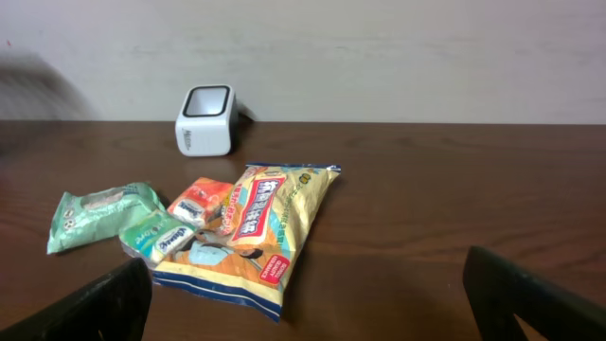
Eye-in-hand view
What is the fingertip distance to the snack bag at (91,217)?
approximately 327 mm
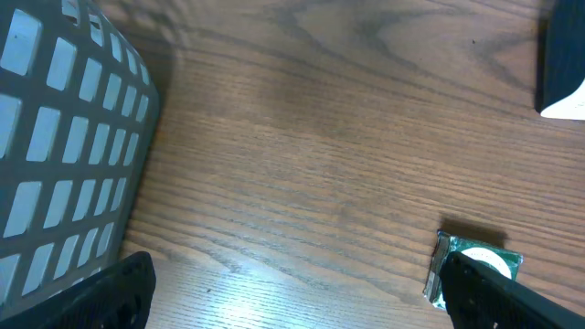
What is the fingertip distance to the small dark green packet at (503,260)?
approximately 236 mm
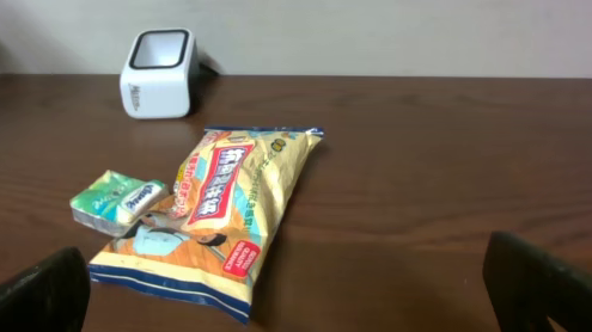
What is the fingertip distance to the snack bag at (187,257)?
approximately 175 mm
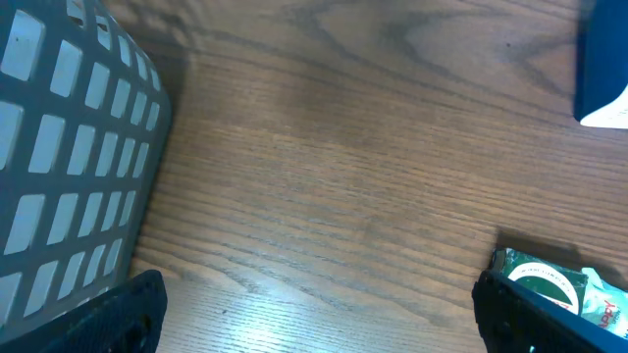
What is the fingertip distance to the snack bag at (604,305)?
approximately 274 mm
